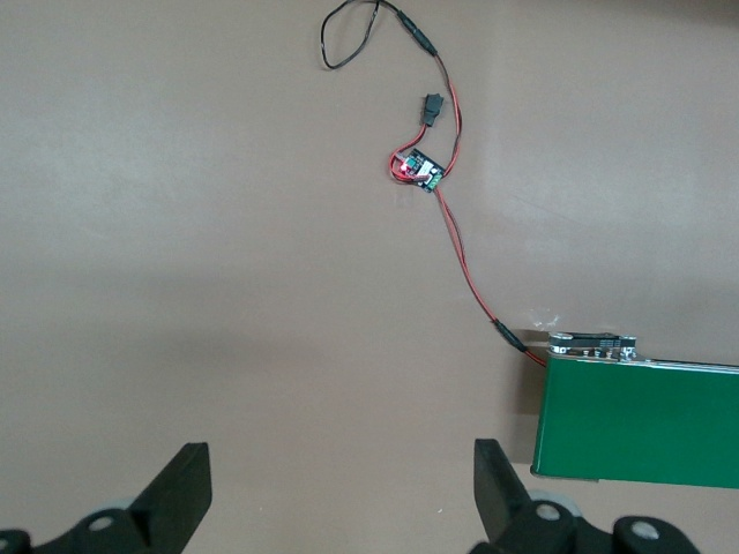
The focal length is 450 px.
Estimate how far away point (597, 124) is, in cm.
56.5
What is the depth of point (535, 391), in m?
0.609
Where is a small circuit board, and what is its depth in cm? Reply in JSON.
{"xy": [417, 166], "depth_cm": 55.6}
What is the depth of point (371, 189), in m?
0.571
